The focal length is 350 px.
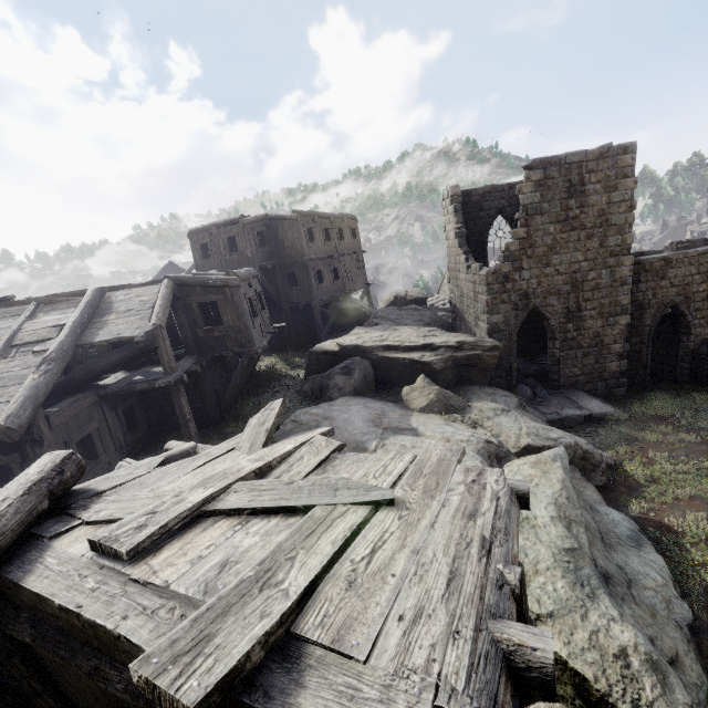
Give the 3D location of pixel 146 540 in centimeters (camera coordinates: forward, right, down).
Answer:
(286, -168, 151)

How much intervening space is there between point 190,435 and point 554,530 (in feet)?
35.0

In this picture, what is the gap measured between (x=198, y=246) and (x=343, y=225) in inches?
422

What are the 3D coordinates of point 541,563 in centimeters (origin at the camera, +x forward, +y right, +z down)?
(573, 303, 339)

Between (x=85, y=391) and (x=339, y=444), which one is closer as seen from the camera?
(x=339, y=444)

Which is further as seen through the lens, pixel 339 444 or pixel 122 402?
pixel 122 402

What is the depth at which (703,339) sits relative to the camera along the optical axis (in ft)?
54.5

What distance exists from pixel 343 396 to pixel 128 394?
25.9 feet

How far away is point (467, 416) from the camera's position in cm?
1173

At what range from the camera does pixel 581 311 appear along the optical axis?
15109 mm

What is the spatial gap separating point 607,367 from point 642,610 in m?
12.3

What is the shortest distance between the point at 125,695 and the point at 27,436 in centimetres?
925

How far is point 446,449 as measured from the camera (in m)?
4.59

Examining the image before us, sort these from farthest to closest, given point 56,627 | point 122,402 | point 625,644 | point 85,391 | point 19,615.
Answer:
point 122,402 → point 85,391 → point 625,644 → point 19,615 → point 56,627

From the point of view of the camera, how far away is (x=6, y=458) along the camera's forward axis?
29.4 feet

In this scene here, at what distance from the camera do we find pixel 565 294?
14922 mm

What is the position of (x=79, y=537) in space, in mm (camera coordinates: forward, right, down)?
(3135, -2434, 1621)

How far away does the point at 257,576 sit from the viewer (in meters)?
2.34

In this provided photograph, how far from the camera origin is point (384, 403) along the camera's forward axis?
12.8m

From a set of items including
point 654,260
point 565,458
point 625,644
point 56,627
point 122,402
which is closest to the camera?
point 56,627

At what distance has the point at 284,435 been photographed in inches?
456

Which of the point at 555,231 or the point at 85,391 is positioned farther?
the point at 555,231

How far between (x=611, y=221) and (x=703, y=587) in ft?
42.0
